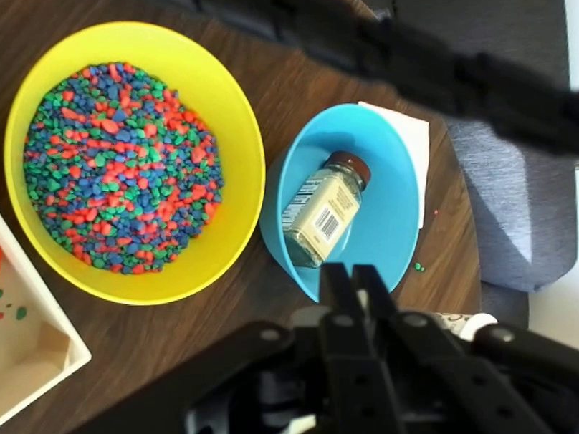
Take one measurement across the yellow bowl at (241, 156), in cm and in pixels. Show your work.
True size ≈ 17.4 cm
Edge pixels: (120, 22), (148, 305)
Apparent size = √((148 - 120)² + (305 - 22)²) = 284 px
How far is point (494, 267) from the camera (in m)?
1.65
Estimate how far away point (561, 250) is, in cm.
160.1
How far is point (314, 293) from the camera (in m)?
0.43
